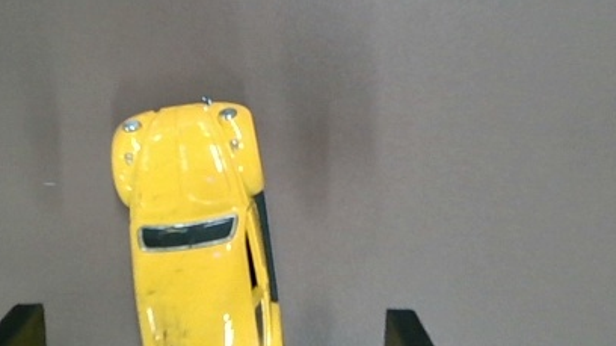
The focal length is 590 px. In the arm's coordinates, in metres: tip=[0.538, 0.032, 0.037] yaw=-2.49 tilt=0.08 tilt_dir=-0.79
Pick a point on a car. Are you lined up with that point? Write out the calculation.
Car: at (198, 254)
Going straight down, the gripper lands at: (220, 320)
Error right in the image ≈ -0.004 m
Error up in the image ≈ 0.021 m
Image right, in the arm's axes = (cos(yaw), sin(yaw)) = (cos(-2.49), sin(-2.49)) = (-0.795, -0.606)
Image up, in the arm's axes = (-sin(yaw), cos(yaw)) = (0.606, -0.795)
Move = error right * image right + error up * image up = -0.004 * (-0.795, -0.606) + 0.021 * (0.606, -0.795) = (0.016, -0.014) m
Target = tip + move = (0.538, 0.032) + (0.016, -0.014) = (0.554, 0.018) m
Distance to move = sqrt(0.016^2 + (-0.014)^2) = 0.021 m
Lined up (within 0.02 m)? 0.021 >= 0.02, so no
